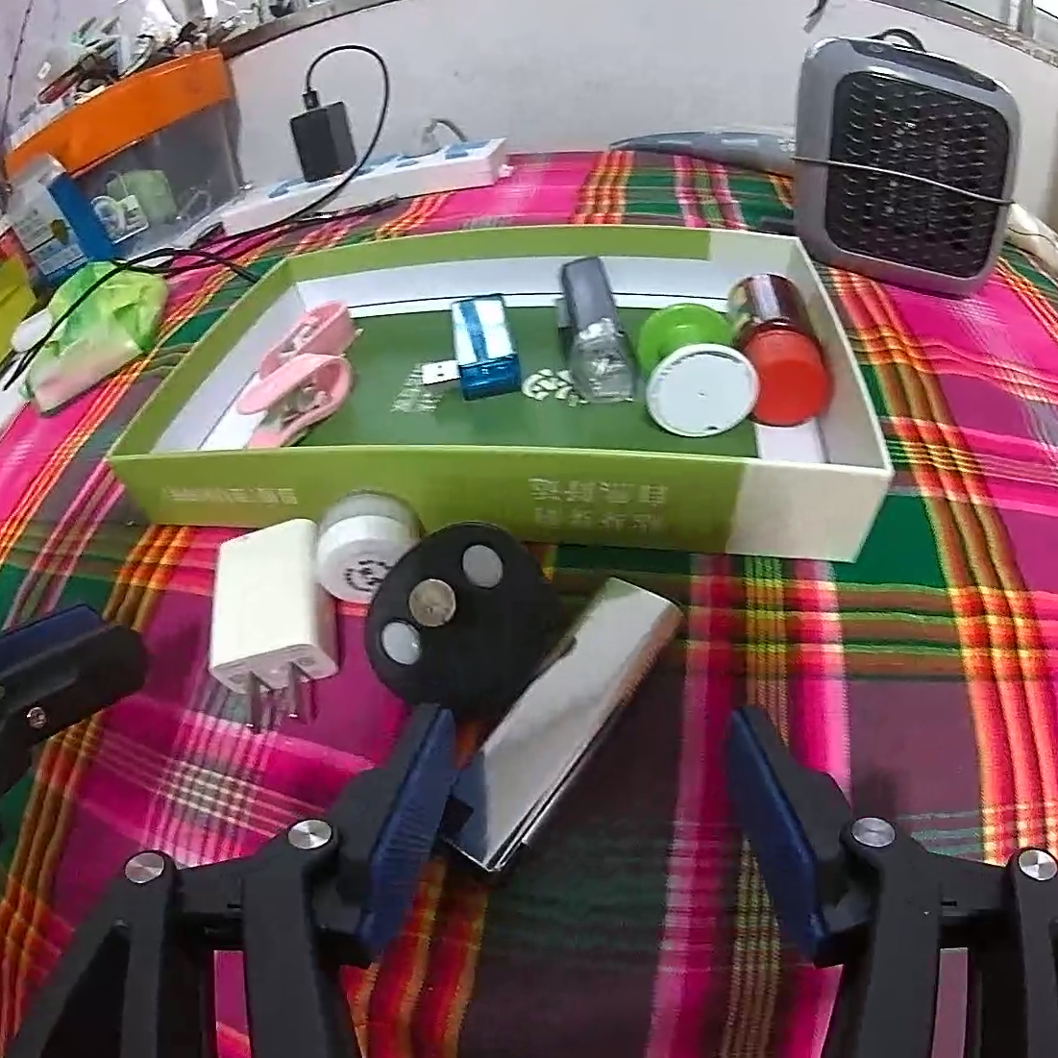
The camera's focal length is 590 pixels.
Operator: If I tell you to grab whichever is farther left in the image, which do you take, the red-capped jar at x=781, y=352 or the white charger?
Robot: The white charger
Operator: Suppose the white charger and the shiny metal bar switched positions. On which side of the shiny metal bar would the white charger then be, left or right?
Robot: Right
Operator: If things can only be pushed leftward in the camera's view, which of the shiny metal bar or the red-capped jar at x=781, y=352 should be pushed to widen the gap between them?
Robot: The shiny metal bar
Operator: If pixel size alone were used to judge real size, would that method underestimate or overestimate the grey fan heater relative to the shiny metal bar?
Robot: Underestimate
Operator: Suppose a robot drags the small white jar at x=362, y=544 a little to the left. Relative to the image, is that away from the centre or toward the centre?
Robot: Away from the centre
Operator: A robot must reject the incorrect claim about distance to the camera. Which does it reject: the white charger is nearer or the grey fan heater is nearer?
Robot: The grey fan heater is nearer
